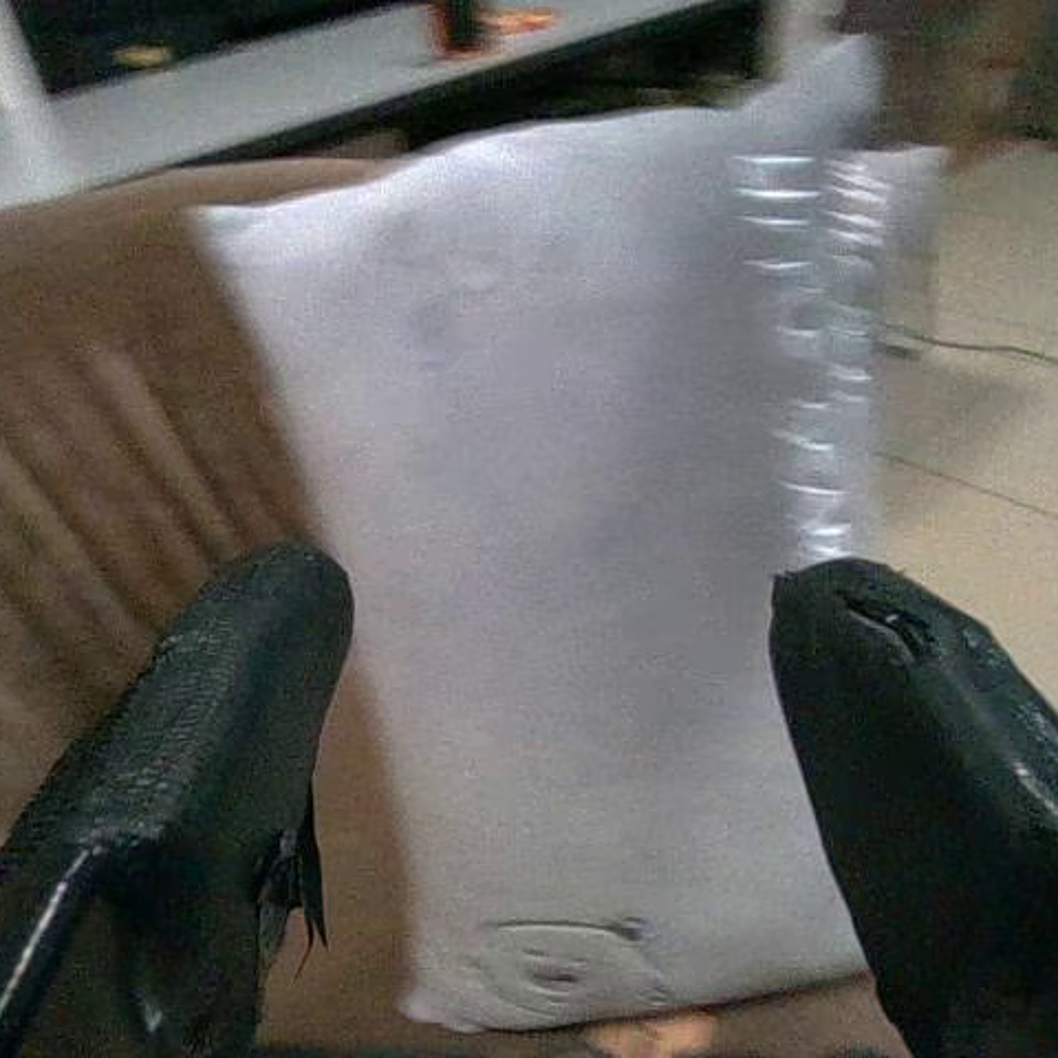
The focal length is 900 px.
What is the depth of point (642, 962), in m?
0.383
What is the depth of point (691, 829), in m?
0.359
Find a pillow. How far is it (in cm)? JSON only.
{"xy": [560, 351], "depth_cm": 33.2}
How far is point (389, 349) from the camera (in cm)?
34.6
